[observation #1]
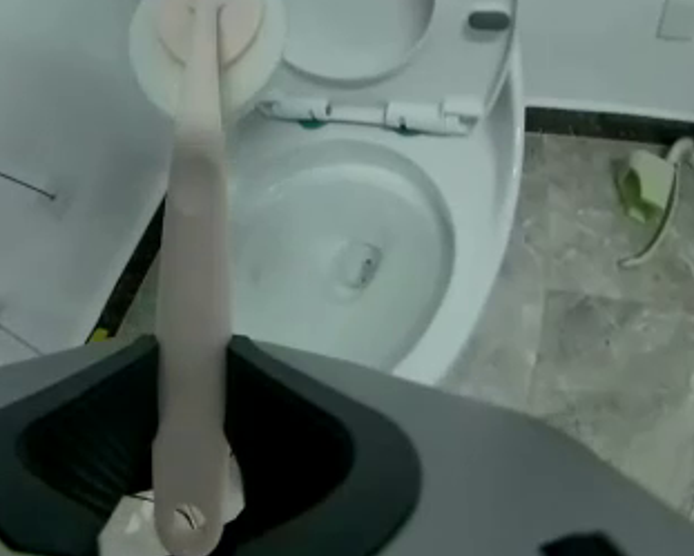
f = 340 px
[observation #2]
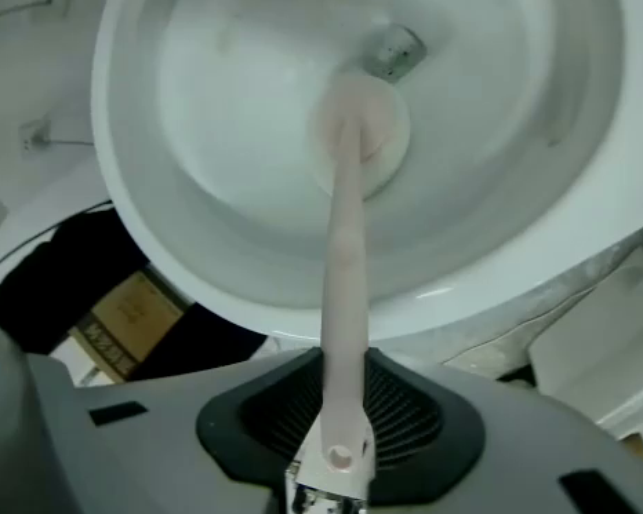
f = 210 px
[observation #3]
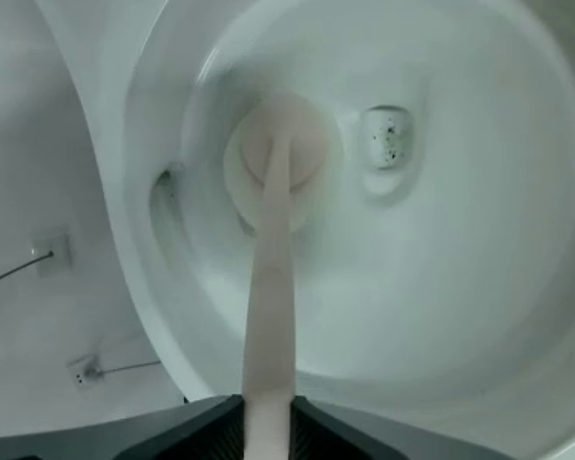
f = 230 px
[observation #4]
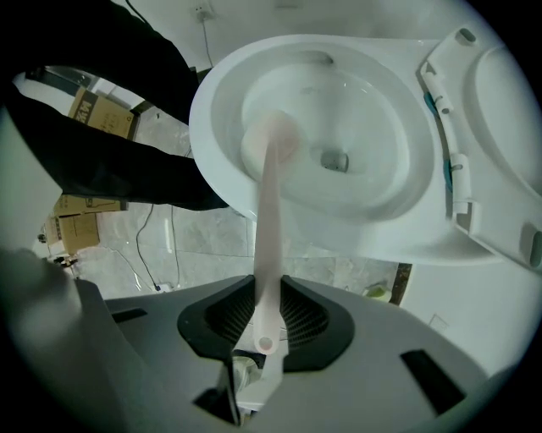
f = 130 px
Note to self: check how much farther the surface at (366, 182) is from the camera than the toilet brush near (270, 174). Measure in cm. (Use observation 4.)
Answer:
9.4
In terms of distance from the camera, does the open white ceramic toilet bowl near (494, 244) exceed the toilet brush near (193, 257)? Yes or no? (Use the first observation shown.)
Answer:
Yes
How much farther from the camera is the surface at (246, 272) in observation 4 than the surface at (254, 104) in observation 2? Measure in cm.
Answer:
38.3
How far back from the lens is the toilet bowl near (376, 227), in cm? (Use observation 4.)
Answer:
12.3
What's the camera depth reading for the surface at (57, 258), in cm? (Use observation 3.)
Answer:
43.8
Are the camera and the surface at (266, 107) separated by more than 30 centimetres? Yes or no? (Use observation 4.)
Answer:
No
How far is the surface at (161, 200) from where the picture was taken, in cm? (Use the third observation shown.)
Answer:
20.5
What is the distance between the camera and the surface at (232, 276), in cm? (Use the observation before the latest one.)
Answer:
21.3
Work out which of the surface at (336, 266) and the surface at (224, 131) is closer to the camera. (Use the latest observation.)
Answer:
surface at (224, 131)
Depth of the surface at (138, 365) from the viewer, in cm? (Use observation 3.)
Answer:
57.5
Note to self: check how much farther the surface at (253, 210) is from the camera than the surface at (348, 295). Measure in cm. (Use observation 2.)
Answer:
9.9
